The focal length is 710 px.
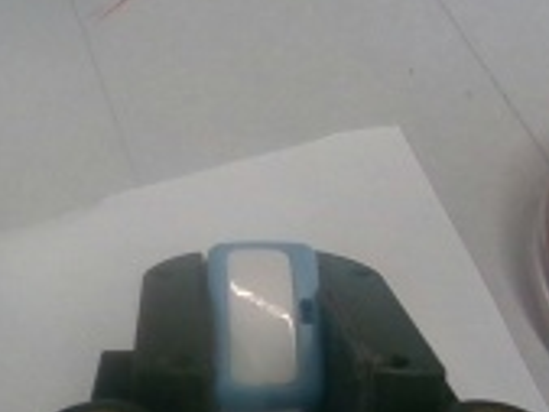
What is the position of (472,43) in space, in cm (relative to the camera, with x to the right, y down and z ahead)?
(4.9, -4.1, 19.0)

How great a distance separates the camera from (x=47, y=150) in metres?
0.157

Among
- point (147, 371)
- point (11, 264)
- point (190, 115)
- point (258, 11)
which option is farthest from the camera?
point (258, 11)

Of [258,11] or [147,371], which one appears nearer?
[147,371]

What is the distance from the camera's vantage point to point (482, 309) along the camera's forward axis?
14.9 cm

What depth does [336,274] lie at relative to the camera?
0.314 ft

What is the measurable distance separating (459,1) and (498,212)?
0.065m

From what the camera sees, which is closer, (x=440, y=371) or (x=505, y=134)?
(x=440, y=371)

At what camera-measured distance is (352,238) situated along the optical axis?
15.5 centimetres

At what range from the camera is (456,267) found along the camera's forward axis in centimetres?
15.4

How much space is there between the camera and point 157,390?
0.237 ft

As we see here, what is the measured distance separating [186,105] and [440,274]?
69 mm

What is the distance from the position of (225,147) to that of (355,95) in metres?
0.035

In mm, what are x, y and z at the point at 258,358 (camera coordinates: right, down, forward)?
(-2, 19, 86)

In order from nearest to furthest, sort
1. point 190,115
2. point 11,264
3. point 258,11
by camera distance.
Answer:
point 11,264
point 190,115
point 258,11

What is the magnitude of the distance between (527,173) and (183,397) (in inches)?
4.79

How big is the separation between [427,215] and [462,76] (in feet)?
0.142

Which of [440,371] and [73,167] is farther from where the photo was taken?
[73,167]

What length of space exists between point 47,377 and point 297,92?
3.52 inches

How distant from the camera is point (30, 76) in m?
0.168

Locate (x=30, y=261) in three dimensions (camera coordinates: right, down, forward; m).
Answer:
(-0.051, 0.011, 0.142)

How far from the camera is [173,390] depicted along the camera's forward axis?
72 mm

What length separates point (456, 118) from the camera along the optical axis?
0.578 feet
